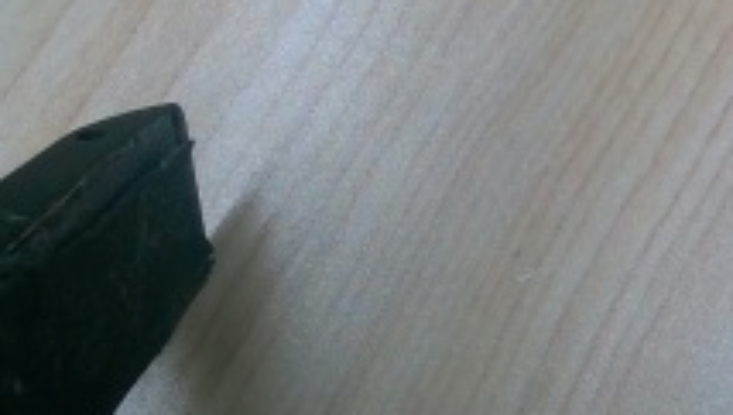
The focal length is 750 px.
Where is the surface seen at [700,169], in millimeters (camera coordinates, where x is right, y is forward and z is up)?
(45, 95, 5)

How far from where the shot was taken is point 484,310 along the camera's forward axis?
0.094 metres

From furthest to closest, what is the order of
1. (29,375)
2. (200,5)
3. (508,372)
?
(200,5) > (508,372) > (29,375)

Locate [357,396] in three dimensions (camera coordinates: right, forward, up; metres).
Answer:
(-0.001, 0.094, -0.023)

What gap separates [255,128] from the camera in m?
0.107

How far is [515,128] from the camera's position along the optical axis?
0.101m

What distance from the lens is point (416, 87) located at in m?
0.106

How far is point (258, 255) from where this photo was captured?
10.2 cm

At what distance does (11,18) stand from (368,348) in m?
0.074

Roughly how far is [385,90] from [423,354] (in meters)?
0.037

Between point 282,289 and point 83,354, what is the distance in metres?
0.031

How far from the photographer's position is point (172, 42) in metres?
0.114

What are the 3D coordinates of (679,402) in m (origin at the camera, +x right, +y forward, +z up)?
(0.038, 0.087, -0.024)

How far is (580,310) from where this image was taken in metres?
0.092

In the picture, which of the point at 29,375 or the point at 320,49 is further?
the point at 320,49

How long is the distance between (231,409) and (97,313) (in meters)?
0.028

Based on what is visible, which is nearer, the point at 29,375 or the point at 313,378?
the point at 29,375

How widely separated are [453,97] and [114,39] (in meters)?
0.051

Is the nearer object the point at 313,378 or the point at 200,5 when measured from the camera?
the point at 313,378

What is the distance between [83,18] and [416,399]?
7.5 cm

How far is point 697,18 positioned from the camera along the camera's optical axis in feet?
0.335

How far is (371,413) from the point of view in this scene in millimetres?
93

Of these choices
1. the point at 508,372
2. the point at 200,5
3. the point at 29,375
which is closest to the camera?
the point at 29,375
